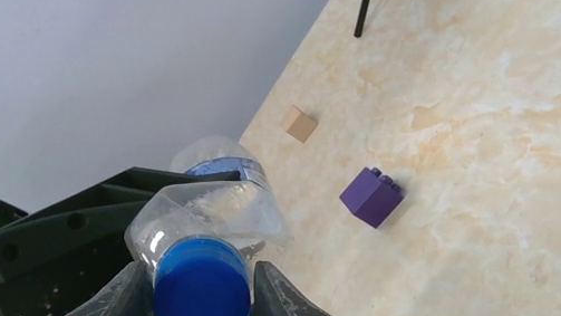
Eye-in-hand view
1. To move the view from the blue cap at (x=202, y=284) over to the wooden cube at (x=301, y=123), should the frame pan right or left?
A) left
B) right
B
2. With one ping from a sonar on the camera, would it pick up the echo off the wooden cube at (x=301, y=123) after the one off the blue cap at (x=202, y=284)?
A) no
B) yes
B
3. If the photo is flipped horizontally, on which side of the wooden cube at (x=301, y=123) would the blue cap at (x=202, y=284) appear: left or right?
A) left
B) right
B
